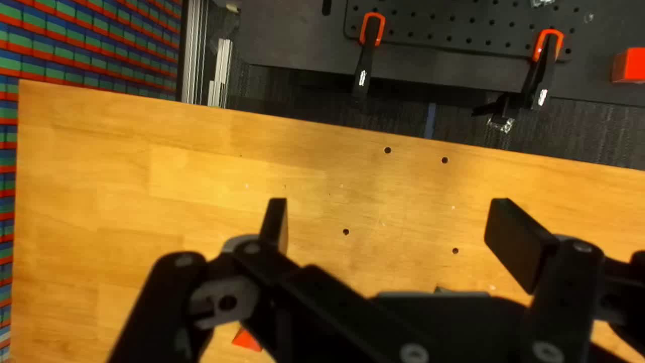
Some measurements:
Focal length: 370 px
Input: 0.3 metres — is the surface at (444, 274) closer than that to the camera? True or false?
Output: false
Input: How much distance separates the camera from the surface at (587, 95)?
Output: about 0.514 metres
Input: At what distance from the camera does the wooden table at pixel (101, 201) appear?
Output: about 0.592 metres
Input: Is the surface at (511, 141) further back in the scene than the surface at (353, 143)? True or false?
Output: true
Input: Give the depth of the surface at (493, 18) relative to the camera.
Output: about 0.517 metres
